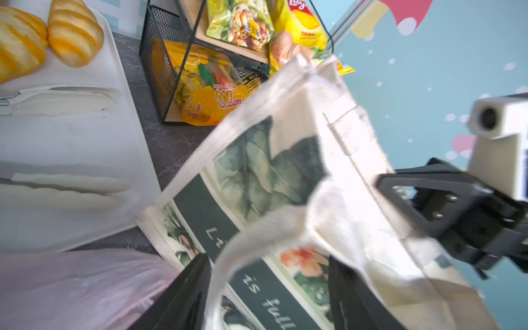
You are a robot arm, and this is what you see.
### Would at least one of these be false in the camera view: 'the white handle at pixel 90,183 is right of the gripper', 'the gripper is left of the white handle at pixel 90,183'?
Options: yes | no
yes

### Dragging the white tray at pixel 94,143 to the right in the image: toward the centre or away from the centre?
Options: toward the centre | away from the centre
toward the centre

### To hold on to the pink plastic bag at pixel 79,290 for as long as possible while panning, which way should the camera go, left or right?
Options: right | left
left

